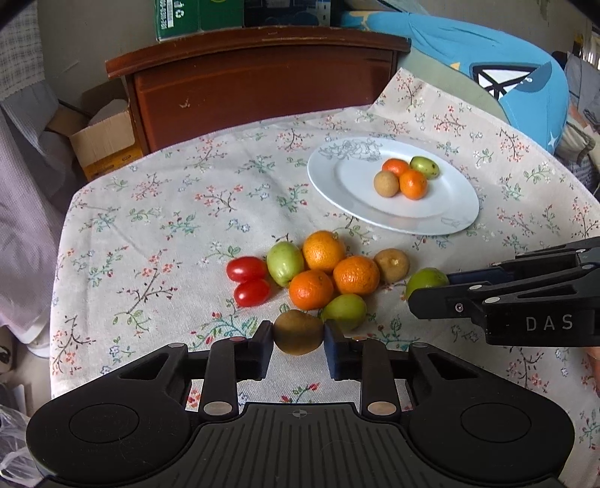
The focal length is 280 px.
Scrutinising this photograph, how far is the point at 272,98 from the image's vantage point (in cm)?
37.6

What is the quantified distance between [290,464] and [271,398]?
4.76 inches

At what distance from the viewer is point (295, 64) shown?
0.347 metres

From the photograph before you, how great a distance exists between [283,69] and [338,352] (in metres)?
0.400

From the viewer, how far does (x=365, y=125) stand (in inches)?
16.48

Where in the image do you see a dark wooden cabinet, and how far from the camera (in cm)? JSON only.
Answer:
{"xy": [259, 82], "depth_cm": 34.7}

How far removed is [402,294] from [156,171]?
329 millimetres

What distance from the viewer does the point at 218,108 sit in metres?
0.349

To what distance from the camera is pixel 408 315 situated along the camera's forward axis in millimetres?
194

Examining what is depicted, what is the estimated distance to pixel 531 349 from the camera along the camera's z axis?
6.31 inches

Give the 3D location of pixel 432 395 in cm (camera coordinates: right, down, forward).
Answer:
(3.4, 3.5, 6.1)

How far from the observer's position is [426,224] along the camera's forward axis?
24.5cm

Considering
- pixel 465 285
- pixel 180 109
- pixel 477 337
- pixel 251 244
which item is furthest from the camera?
pixel 180 109

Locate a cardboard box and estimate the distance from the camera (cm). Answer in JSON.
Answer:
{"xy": [105, 138], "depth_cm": 37.6}

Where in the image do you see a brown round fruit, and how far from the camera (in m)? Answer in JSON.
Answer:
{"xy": [297, 332], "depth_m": 0.145}

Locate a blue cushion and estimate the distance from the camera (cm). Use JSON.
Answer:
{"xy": [506, 75], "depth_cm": 25.2}

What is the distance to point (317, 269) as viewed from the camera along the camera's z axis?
0.194 meters

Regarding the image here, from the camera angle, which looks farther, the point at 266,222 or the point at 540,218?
the point at 540,218

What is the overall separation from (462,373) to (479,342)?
0.431ft

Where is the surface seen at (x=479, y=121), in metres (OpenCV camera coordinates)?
(0.272, -0.210, 0.324)

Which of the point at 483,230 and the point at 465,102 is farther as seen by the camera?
the point at 465,102
